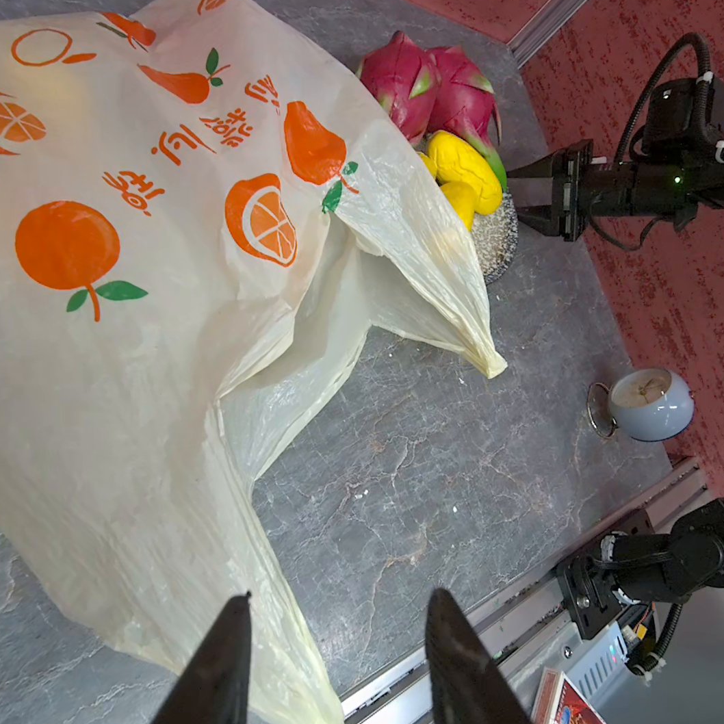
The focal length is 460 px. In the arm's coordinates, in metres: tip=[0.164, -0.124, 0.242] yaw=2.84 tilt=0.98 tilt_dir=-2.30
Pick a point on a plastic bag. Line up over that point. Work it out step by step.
Plastic bag: at (85, 267)
Where the gripper would land: (135, 576)
Error right in the picture ~ -0.059 m
Error up in the picture ~ 0.122 m
Picture right, in the arm's axes = (cos(yaw), sin(yaw)) = (cos(2.84), sin(2.84)) = (-0.955, 0.297)
Picture up, in the arm's axes = (-sin(yaw), cos(yaw)) = (-0.297, -0.955)
Move = error right * picture right + error up * picture up = -0.059 * (-0.955, 0.297) + 0.122 * (-0.297, -0.955) = (0.020, -0.134) m
Target = tip + move = (0.164, -0.124) + (0.020, -0.134) = (0.184, -0.258) m
Length of the move = sqrt(0.020**2 + (-0.134)**2) = 0.135 m
Lined up already (within 0.02 m)? 0.135 >= 0.02, so no
